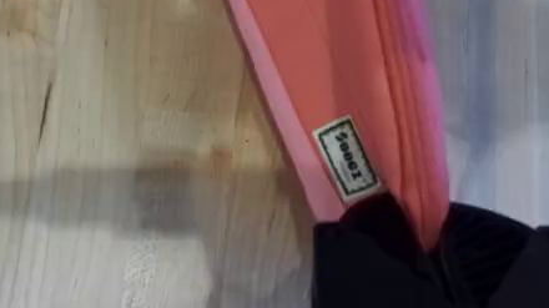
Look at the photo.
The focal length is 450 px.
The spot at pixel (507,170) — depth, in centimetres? Approx. 27.1 cm
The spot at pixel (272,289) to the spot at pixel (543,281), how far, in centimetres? Approx. 13.1 cm
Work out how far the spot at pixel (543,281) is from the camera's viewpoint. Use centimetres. Approx. 13.3 cm
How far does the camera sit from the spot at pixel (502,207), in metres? Approx. 0.265 m
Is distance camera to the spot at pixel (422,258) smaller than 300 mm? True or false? True
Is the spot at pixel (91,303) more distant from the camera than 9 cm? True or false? True
